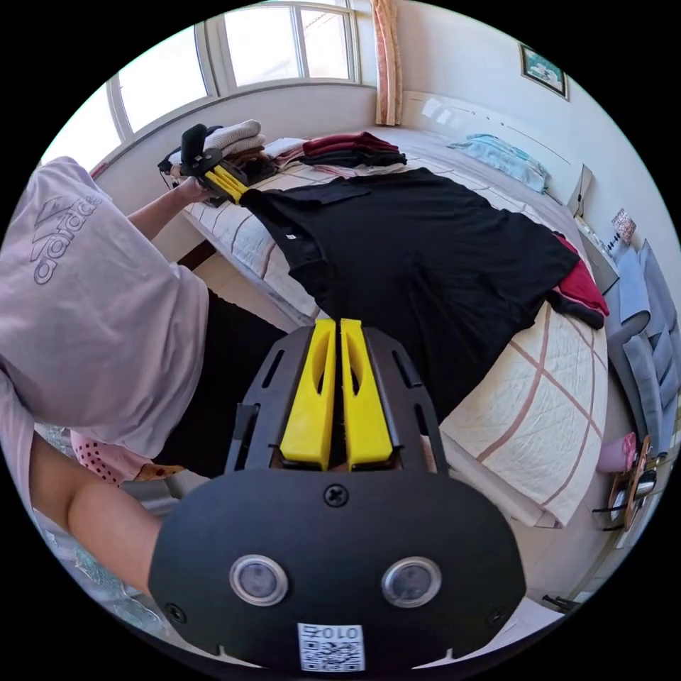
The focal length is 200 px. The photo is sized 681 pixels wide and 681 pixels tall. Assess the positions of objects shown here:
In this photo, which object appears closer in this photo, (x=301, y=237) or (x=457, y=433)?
(x=457, y=433)

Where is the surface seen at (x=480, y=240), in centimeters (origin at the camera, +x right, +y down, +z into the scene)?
(30.3, -23.0, 32.7)

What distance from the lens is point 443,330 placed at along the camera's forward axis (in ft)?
0.773

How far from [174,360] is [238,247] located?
12.59 inches

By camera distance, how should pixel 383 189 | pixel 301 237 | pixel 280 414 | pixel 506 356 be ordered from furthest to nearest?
pixel 383 189, pixel 301 237, pixel 506 356, pixel 280 414

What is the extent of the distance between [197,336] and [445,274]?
0.416 metres

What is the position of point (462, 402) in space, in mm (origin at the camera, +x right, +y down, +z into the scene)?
(153, 70, 216)

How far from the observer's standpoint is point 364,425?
67 millimetres

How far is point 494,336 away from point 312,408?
0.263m

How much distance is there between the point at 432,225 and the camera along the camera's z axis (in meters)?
0.340

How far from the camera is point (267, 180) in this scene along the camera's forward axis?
0.509 m

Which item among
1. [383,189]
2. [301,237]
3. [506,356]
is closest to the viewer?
[506,356]

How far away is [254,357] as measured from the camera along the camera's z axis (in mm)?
306

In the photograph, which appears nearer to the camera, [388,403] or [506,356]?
[388,403]

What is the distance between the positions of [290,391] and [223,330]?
30.5 cm

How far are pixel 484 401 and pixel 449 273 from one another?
0.201m

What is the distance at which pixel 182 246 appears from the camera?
96.5cm

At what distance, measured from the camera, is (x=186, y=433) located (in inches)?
9.17

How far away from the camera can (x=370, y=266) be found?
29.3 centimetres

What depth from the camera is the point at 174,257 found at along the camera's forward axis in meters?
0.974

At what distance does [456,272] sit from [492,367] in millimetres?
165

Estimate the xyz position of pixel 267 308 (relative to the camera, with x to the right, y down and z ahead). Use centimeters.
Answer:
(-37.1, -19.3, 94.5)
